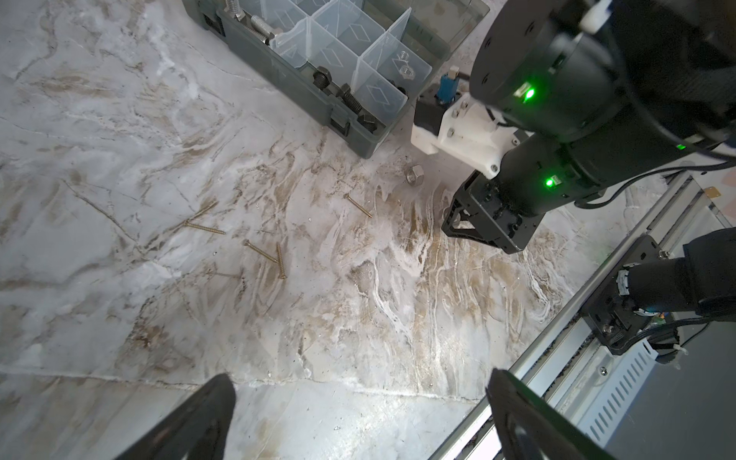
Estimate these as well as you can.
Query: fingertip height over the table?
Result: 186 mm.
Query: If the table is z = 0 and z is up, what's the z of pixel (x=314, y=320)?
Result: 0 mm.
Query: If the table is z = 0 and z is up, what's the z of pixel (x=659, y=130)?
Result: 215 mm.
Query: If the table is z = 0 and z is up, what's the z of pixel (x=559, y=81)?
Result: 217 mm.
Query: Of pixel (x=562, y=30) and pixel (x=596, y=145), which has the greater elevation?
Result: Pixel (x=562, y=30).
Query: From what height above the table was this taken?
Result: 288 mm.
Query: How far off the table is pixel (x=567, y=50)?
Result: 225 mm.
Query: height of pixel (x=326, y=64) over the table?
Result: 20 mm.
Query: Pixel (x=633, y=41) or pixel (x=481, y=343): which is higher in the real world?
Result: Pixel (x=633, y=41).
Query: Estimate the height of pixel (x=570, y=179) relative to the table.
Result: 169 mm.
